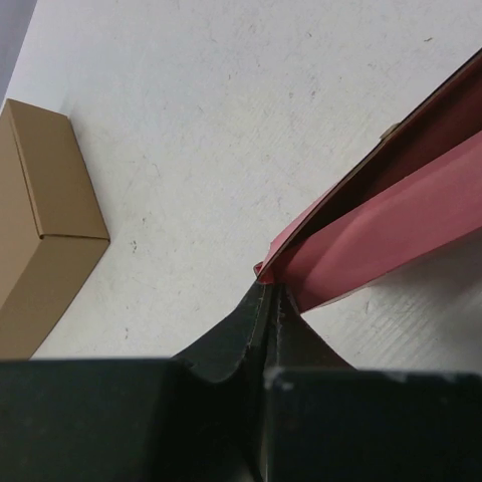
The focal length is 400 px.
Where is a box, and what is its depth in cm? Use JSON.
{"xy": [38, 235], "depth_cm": 32.9}
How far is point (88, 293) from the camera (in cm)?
39.2
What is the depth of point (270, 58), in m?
0.259
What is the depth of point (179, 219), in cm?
31.0
